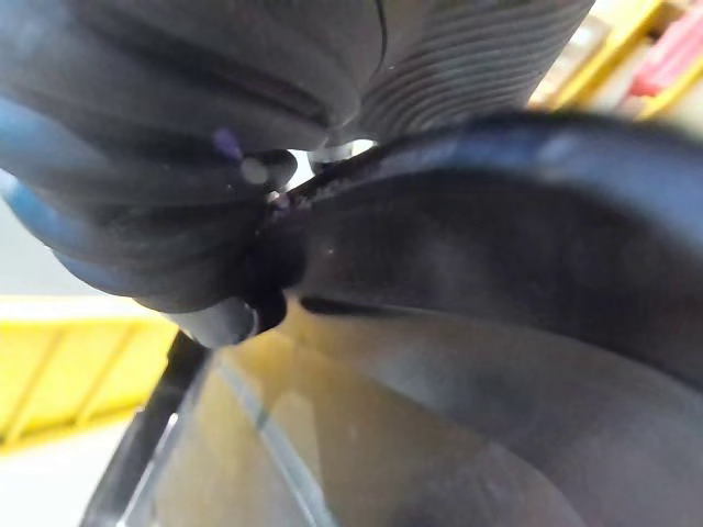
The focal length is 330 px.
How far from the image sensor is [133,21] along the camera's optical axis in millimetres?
33

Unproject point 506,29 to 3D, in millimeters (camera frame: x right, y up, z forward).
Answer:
(33, 49, 65)

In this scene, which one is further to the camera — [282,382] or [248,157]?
[282,382]

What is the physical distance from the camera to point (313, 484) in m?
0.085

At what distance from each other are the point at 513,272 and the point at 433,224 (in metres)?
0.016

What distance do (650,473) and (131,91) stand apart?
80mm

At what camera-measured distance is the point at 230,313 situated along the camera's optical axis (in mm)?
68

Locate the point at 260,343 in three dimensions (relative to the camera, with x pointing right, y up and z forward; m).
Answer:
(-0.029, -0.023, 0.118)

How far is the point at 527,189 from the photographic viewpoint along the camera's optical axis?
0.169ft

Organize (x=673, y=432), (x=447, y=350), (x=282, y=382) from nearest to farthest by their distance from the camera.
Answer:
(x=673, y=432) < (x=447, y=350) < (x=282, y=382)

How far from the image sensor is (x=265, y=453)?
13.4 centimetres

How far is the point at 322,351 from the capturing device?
0.289 feet

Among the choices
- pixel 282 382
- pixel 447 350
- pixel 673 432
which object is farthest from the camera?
pixel 282 382

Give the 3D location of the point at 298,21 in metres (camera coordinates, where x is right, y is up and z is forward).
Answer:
(-0.005, 0.030, 0.039)

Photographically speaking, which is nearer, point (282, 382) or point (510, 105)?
point (510, 105)

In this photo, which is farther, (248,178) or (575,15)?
(575,15)

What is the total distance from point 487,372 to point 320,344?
4.3cm

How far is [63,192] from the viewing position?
39mm

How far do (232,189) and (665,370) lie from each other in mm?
65

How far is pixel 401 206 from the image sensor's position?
0.062m

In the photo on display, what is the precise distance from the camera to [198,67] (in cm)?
3.8

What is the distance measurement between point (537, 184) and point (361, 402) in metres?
0.057
